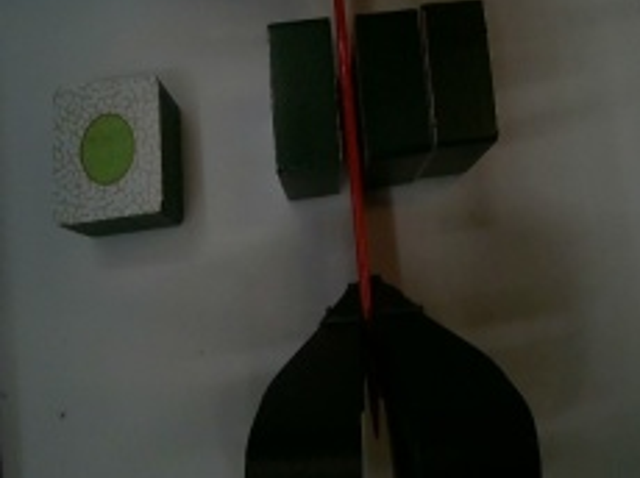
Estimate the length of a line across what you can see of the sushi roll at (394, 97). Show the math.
Actual size ≈ 1.9 cm
Edge pixels: (361, 101), (428, 95)
Size in the image = √((428 − 361)² + (101 − 95)²) = 67 px
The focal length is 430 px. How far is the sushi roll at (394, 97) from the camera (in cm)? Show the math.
Depth = focal length × actual size / size in the image = 430 × 1.9 / 67 = 12.2 cm
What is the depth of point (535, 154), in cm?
15.8
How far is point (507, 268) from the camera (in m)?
0.157
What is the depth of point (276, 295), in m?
0.154
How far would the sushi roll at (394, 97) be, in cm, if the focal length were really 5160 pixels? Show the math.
Depth = focal length × actual size / size in the image = 5160 × 1.9 / 67 = 146.3 cm
